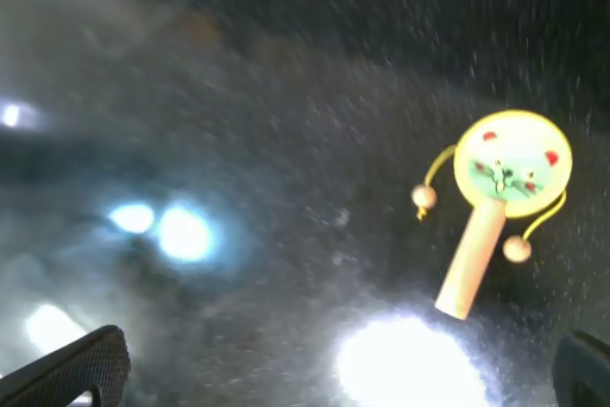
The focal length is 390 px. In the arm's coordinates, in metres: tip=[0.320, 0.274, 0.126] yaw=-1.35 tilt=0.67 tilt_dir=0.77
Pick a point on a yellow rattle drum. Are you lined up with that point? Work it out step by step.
Yellow rattle drum: pixel (494, 196)
Spot straight below the gripper: (396, 290)
Offset right in the picture: about 0.045 m
Offset up in the picture: about 0.046 m
Picture right, in the arm's axes = (cos(yaw), sin(yaw)) = (cos(-1.35), sin(-1.35)) = (0.219, -0.976)
Picture up, in the arm's axes = (-sin(yaw), cos(yaw)) = (0.976, 0.219)
Move = offset right * picture right + offset up * picture up = 0.045 * (0.219, -0.976) + 0.046 * (0.976, 0.219) = (0.055, -0.034) m
New position = tip + move = (0.320, 0.274) + (0.055, -0.034) = (0.375, 0.240) m
Length of the move = sqrt(0.055^2 + (-0.034)^2) = 0.065 m
Lined up (within 0.02 m)? 0.065 >= 0.02, so no
